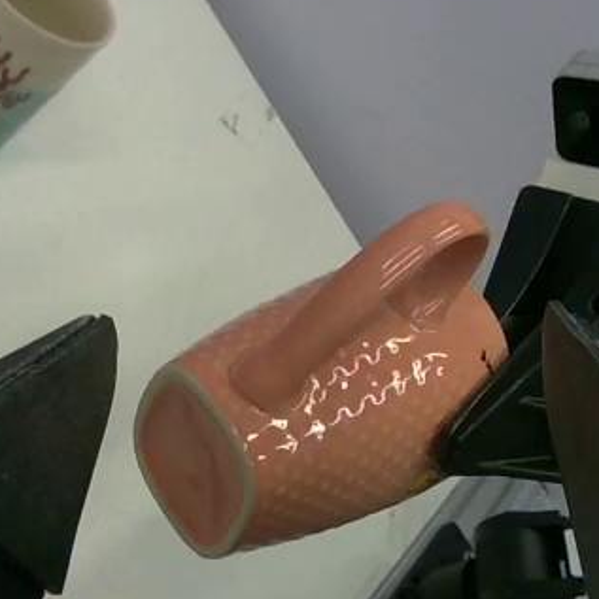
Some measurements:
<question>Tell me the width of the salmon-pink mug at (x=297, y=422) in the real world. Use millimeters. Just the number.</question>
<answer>70</answer>
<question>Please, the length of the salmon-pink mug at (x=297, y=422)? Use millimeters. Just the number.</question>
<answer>118</answer>
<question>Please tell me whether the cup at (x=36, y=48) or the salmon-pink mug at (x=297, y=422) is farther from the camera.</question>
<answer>cup</answer>
